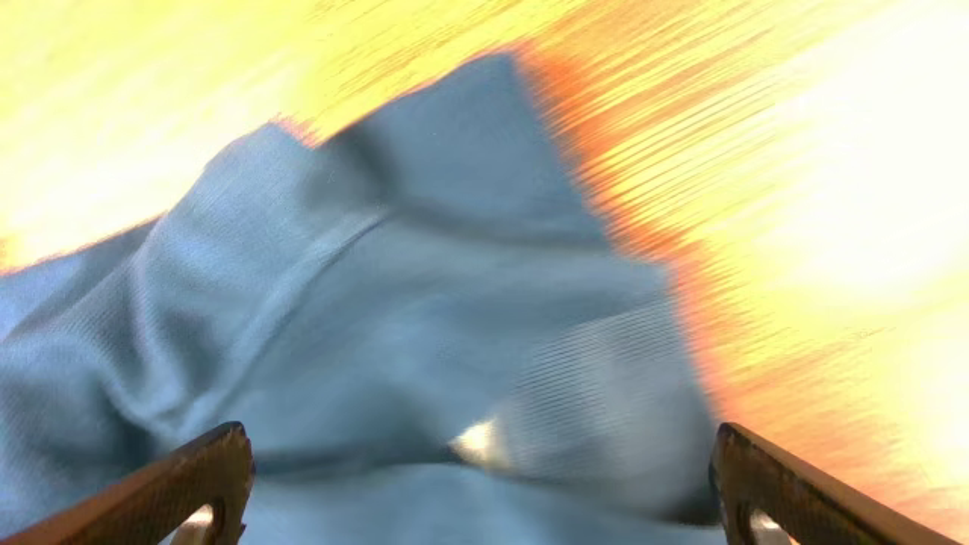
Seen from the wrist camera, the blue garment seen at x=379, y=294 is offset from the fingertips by 39 millimeters left.
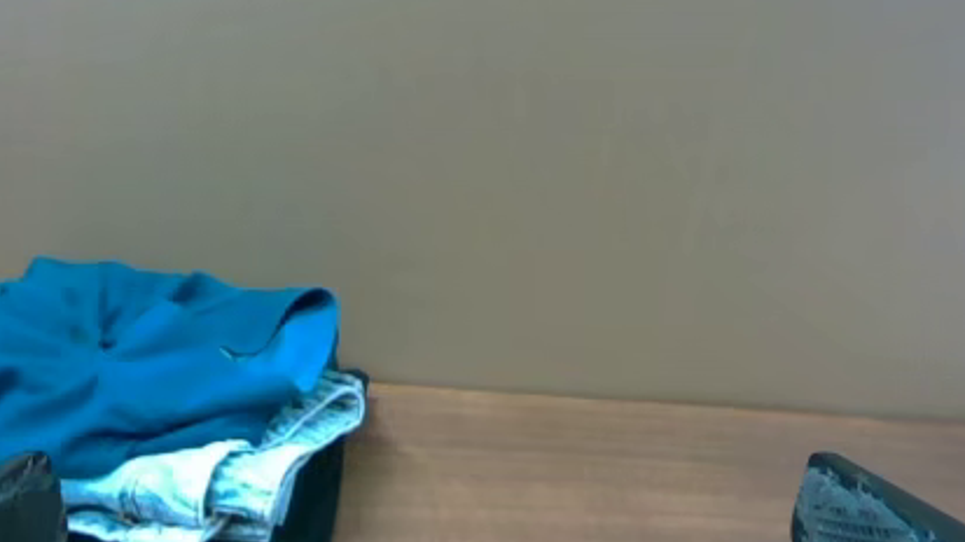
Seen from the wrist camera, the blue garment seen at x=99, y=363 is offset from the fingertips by 204 millimeters left.
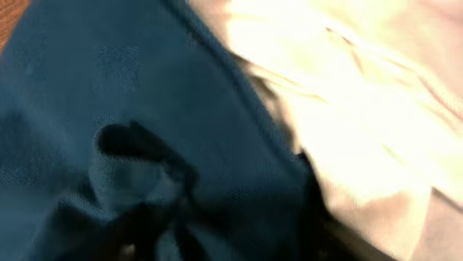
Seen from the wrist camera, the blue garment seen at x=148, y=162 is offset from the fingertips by 33 millimeters left.
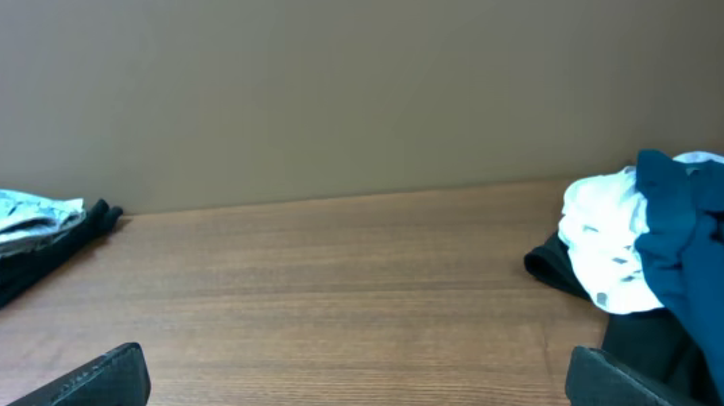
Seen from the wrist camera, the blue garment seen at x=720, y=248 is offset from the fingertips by 278 millimeters right.
